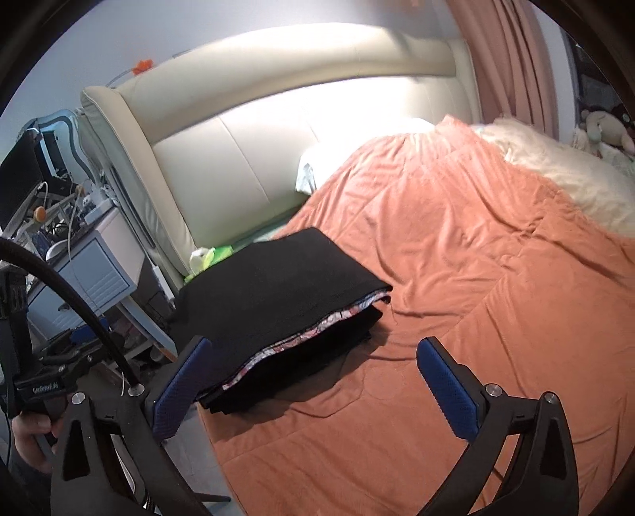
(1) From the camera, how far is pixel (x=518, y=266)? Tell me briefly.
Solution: Roughly 37.6 centimeters.
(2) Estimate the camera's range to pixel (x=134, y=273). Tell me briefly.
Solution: That's 53.6 centimeters.
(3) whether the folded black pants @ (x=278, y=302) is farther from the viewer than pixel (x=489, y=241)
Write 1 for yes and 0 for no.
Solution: 0
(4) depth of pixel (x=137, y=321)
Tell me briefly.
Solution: 60.8 centimeters from the camera.
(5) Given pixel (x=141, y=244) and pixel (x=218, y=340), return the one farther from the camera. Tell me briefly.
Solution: The more distant is pixel (x=141, y=244).
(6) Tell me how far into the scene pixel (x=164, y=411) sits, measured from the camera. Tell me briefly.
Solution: Approximately 6.3 centimeters.
